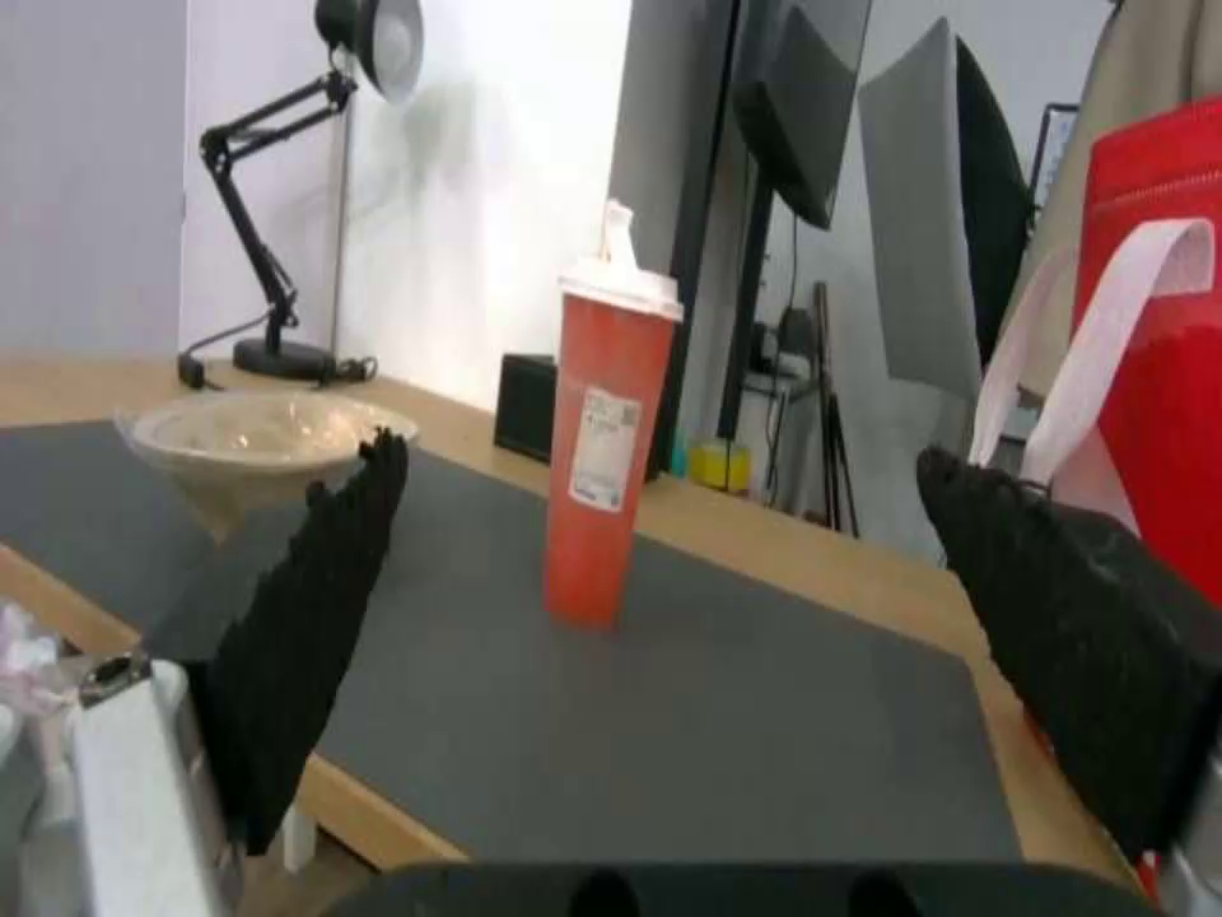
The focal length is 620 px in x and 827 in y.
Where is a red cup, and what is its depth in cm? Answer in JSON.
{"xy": [610, 451], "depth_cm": 41.0}
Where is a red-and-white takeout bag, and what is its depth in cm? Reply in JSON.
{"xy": [1146, 371], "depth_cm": 25.7}
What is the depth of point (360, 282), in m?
1.131
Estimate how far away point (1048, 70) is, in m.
2.454
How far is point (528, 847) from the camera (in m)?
0.279
